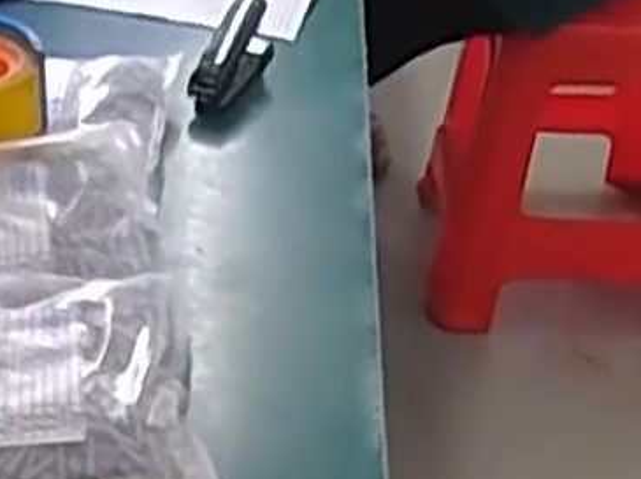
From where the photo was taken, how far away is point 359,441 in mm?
746

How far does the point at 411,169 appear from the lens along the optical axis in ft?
6.786

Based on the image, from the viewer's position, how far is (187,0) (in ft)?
3.670

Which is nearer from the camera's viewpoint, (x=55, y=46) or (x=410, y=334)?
(x=55, y=46)

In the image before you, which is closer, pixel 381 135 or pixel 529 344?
pixel 529 344

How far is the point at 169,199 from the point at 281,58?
0.628ft

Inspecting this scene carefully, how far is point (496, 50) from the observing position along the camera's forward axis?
66.41 inches

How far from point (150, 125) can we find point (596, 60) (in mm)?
880

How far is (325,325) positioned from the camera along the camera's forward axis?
32.31 inches

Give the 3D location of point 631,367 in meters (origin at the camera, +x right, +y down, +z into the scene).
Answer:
(0.429, 0.177, 1.817)

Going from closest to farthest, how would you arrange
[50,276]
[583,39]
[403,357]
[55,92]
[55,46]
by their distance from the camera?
1. [50,276]
2. [55,92]
3. [55,46]
4. [583,39]
5. [403,357]

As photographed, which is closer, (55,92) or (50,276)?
(50,276)

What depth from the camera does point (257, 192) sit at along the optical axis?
0.914 meters

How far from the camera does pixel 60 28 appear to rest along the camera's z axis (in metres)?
1.095

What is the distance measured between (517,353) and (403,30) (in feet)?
1.540

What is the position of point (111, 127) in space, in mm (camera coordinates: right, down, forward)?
(-139, -75, 878)

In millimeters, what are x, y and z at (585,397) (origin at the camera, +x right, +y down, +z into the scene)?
(369, 220, 1830)

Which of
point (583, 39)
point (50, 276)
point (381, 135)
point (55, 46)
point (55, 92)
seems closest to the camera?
point (50, 276)

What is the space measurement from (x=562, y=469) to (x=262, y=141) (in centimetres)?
102.4

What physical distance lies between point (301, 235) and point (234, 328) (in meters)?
0.097

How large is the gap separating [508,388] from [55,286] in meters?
1.144

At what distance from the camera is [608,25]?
161.1 centimetres

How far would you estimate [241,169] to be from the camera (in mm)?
934
